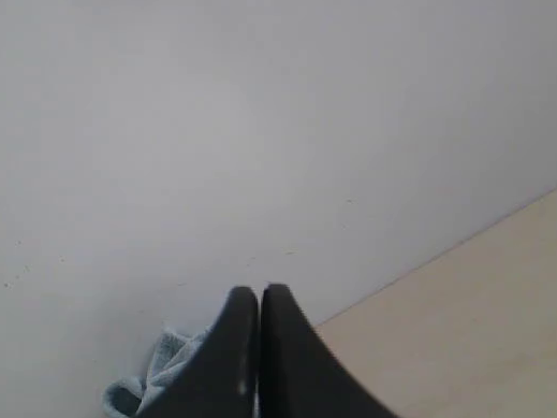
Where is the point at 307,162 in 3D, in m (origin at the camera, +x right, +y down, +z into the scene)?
(0.036, -0.057, 0.648)

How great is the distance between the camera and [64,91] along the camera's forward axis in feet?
2.02

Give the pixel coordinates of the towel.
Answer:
(151, 382)

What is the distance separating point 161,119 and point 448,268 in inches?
15.27

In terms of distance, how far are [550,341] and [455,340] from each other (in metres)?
0.09

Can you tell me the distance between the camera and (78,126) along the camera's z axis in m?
0.63

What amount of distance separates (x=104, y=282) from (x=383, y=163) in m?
0.39

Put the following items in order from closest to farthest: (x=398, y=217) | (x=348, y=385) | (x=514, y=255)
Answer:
(x=348, y=385) < (x=514, y=255) < (x=398, y=217)

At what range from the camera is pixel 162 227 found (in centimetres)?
67.6

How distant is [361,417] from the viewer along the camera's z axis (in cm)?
7.1

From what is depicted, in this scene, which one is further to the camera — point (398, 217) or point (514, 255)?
point (398, 217)

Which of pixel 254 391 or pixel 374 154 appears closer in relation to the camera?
pixel 254 391

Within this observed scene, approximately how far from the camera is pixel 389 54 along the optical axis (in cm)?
60.4

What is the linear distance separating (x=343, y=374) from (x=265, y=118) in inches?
22.14

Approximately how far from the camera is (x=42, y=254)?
688mm

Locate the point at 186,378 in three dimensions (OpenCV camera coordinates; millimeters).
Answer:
(-14, 25, 80)

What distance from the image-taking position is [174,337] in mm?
720

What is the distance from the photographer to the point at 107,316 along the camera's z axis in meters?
0.72
